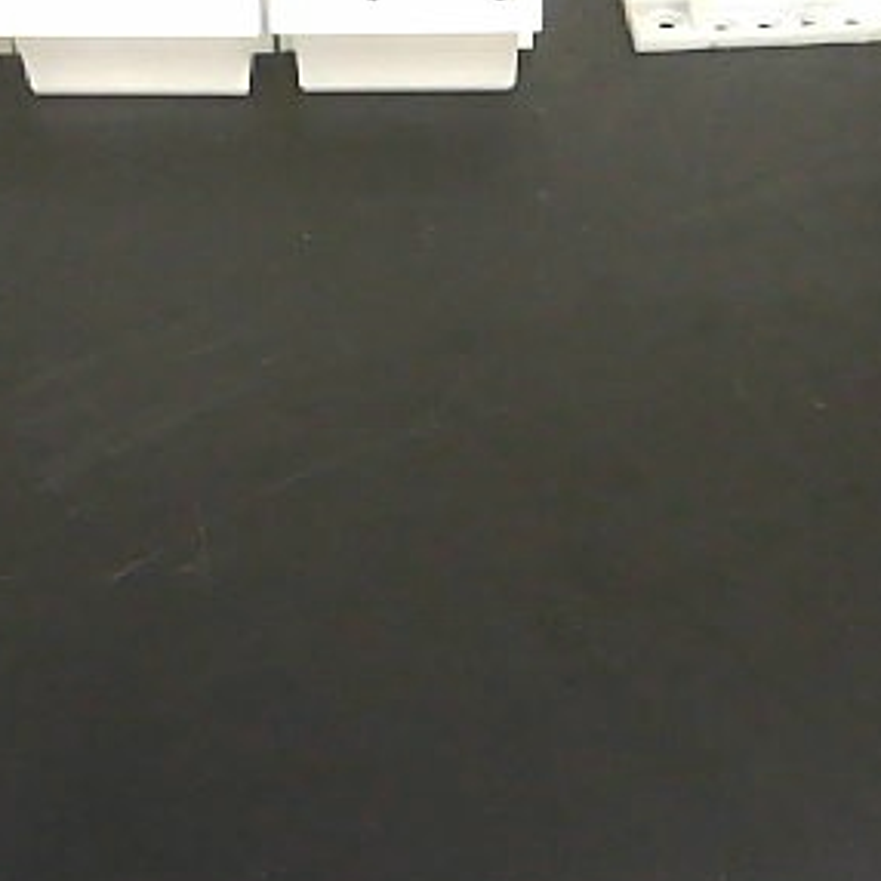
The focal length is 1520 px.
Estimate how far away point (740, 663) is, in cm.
63.8
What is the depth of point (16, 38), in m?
0.871
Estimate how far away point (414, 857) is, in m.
0.582
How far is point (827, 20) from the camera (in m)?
0.953
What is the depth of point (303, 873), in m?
0.576
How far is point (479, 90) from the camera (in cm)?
90.6
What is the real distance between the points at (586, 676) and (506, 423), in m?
0.154
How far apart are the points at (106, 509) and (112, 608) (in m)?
0.059
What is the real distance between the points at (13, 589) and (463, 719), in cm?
20.7
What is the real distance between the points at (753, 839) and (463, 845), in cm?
11.2
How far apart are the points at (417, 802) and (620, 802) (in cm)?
8.0
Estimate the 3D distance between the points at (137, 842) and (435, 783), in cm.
11.8
